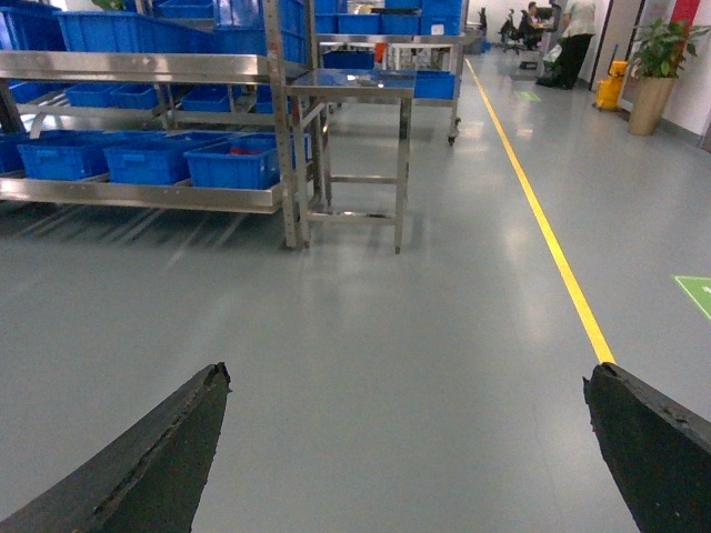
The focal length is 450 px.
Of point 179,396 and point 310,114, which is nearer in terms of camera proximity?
point 179,396

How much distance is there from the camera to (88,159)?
2143 millimetres

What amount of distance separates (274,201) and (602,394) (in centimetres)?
197.7

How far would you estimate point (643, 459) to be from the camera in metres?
0.082

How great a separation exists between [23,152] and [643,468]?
269.5cm

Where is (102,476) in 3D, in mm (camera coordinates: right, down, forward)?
(-38, 30, 65)

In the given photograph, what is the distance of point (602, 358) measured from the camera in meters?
1.552

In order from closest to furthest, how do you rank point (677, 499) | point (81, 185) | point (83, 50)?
point (677, 499)
point (83, 50)
point (81, 185)

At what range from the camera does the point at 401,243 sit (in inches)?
86.57

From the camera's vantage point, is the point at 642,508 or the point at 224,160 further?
the point at 224,160

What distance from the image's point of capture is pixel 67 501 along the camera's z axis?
6.0cm

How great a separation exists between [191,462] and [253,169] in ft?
6.429

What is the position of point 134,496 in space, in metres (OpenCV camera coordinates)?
(-0.033, 0.032, 0.064)

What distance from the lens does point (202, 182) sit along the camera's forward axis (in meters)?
1.992

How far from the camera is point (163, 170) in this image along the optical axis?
6.635 feet

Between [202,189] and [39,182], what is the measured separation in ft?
2.647

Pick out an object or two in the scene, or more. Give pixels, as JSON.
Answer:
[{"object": "potted plant", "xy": [656, 50]}, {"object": "person", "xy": [577, 38]}]

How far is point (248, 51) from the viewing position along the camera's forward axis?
2.106 m
